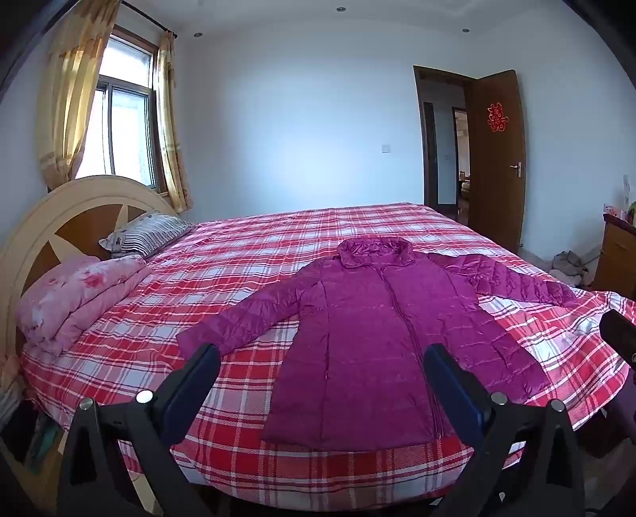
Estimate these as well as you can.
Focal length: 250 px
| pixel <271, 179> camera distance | 2349 millimeters |
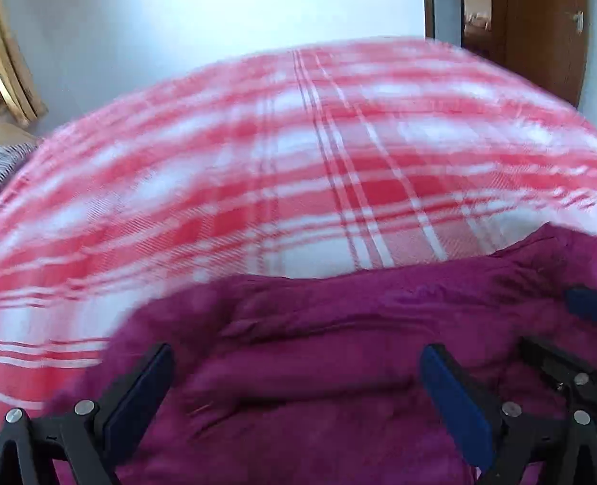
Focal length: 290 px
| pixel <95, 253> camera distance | 243 millimeters |
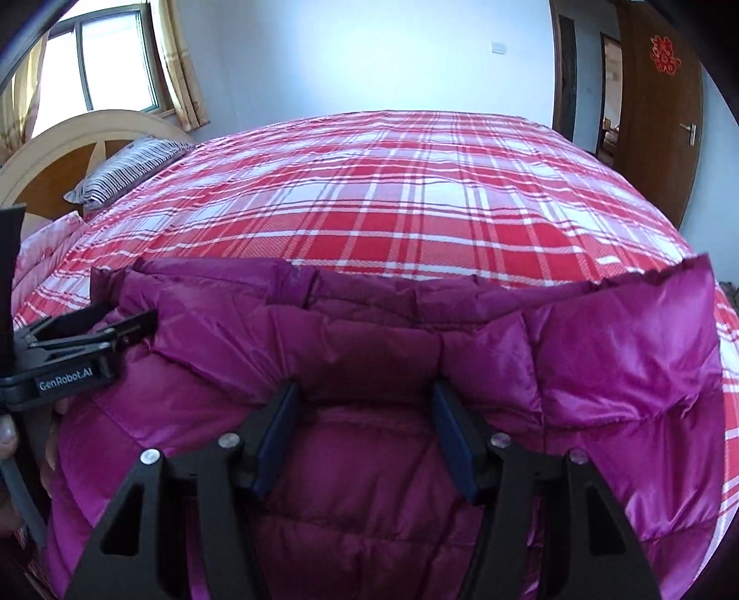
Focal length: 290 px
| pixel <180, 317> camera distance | 129 millimeters |
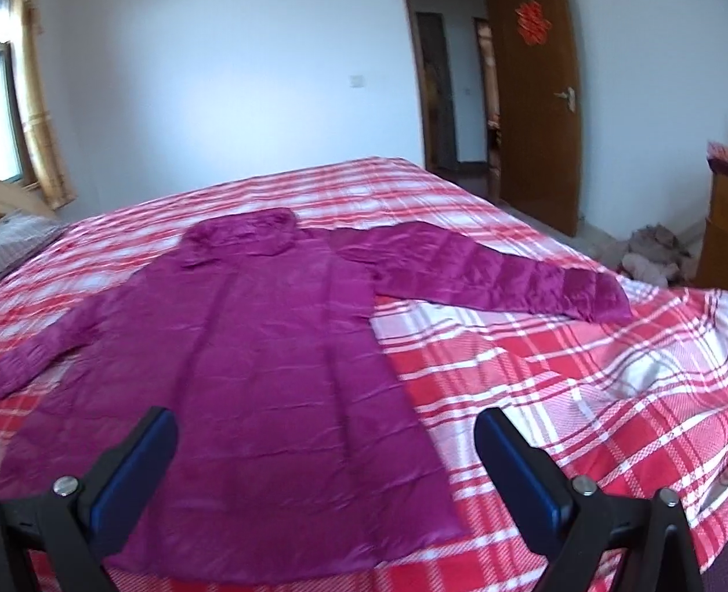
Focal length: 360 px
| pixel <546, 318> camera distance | 371 millimeters |
